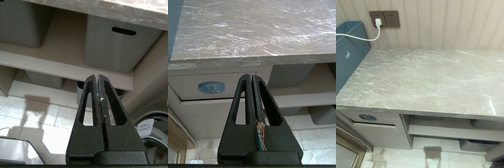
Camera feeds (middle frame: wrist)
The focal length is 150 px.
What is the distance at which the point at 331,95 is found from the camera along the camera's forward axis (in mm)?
882

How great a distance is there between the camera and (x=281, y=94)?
0.853 meters

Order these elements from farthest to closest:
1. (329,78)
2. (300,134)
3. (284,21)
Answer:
1. (300,134)
2. (329,78)
3. (284,21)

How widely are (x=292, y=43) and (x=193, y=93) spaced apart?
0.404m

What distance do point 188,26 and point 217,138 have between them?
0.876m

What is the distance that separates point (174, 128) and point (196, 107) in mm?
205

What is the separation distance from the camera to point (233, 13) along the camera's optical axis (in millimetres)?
509

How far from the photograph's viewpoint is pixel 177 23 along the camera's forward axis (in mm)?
444

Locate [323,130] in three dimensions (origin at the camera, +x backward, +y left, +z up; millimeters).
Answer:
(-1227, -540, -355)

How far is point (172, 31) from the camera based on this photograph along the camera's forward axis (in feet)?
1.296

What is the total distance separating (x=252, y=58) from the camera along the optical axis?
0.412 metres

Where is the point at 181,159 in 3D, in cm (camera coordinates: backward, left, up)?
(-96.4, 46.3, -49.9)

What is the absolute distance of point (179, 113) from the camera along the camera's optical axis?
2.306 ft

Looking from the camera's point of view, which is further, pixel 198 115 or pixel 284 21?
pixel 198 115

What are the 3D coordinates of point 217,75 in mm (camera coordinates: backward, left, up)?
(-507, 117, 27)

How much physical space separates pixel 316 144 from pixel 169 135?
39.76 inches

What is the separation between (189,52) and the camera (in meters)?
0.389

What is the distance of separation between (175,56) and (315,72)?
81.4 cm

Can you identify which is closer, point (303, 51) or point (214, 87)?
point (303, 51)

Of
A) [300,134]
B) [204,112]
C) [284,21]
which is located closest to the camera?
[284,21]

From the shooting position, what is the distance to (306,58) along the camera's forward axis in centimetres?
44.3

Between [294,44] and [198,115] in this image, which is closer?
[294,44]

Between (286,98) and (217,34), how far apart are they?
0.540 meters
